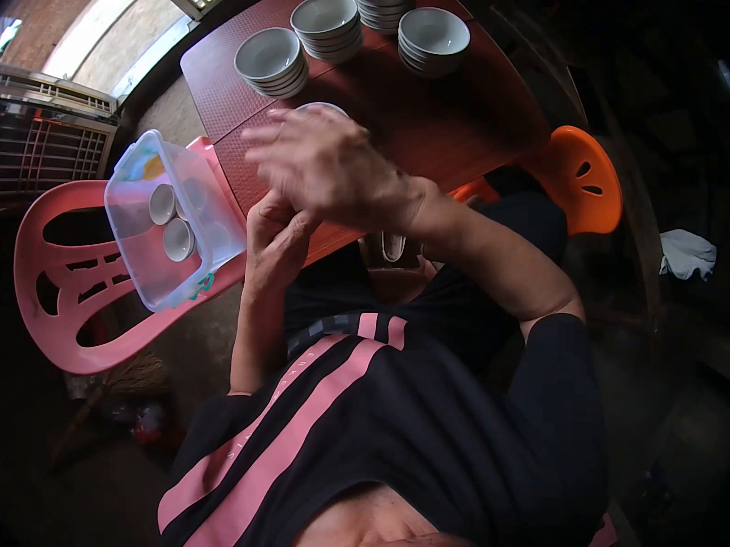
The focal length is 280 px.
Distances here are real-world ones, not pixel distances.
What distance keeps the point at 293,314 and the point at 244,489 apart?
37.0 centimetres

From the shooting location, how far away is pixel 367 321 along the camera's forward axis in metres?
0.424

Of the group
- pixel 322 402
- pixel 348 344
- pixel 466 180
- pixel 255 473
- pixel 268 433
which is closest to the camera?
pixel 255 473

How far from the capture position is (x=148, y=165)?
0.441 metres

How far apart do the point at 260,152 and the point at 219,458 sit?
0.267 meters

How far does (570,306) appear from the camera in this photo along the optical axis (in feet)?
0.769

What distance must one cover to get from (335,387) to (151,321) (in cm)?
47.9

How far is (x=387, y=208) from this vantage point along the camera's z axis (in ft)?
0.669

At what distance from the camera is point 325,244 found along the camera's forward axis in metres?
0.454

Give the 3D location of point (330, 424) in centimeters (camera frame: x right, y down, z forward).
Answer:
(-2.7, 12.9, 21.3)

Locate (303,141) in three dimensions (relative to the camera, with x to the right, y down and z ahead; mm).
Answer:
(-46, -102, 196)

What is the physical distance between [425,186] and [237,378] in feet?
1.077

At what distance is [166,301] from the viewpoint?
16.73 inches

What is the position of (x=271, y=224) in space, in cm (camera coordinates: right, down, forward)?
(-8.2, -4.3, 23.4)

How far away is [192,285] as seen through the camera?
41.9 centimetres

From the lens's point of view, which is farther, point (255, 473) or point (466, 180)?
point (466, 180)

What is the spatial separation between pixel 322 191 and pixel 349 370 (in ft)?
0.604

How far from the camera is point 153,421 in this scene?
3.079 feet

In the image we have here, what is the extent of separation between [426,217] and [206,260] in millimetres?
365

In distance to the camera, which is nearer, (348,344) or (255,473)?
(255,473)

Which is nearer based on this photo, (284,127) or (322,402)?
(284,127)

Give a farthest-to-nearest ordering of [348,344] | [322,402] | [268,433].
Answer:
[348,344] → [322,402] → [268,433]

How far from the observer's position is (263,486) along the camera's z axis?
159mm
